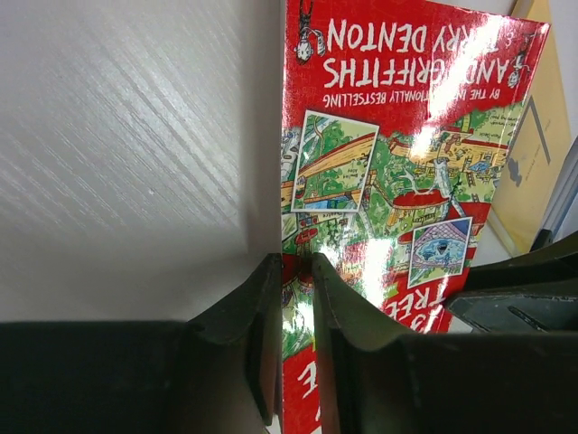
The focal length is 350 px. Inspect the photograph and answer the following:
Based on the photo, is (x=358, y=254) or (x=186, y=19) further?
(x=358, y=254)

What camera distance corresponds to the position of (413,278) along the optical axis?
0.19m

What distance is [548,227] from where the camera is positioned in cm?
45.9

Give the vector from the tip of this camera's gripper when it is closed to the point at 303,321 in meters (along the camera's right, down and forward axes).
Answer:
(0.004, 0.026, 0.005)

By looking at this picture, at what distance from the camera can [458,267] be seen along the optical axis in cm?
20.4

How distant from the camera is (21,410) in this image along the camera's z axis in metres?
0.03

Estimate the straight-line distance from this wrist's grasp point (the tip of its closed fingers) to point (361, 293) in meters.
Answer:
0.04

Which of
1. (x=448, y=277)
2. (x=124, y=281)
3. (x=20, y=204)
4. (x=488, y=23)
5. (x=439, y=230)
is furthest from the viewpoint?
(x=448, y=277)

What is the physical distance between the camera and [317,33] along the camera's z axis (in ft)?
0.37

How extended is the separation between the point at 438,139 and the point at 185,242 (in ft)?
0.38

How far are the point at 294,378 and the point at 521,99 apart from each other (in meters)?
0.17

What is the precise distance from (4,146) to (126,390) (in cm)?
8.5

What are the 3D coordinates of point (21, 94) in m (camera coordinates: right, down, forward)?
(-0.066, -0.030, 0.085)

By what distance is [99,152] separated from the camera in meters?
0.10

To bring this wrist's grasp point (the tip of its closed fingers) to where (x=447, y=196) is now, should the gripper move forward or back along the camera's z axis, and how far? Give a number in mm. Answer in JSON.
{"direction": "forward", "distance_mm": 25}

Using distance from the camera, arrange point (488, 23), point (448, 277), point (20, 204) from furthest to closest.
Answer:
1. point (448, 277)
2. point (488, 23)
3. point (20, 204)

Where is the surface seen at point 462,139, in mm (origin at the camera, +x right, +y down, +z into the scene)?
(78, -36, 162)

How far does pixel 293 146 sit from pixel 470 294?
6.01 inches

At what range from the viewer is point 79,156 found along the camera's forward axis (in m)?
0.10

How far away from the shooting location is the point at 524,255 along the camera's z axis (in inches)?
9.25

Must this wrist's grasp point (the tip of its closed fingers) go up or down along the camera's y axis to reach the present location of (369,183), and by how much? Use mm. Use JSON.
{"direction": "up", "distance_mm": 33}

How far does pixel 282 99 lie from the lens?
117 mm

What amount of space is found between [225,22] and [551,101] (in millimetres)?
333

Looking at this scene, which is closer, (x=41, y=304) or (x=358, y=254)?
(x=41, y=304)

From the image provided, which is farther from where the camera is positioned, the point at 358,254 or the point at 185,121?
the point at 358,254

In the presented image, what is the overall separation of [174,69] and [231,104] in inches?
0.87

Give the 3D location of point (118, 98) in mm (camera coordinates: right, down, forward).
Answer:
(-50, -34, 99)
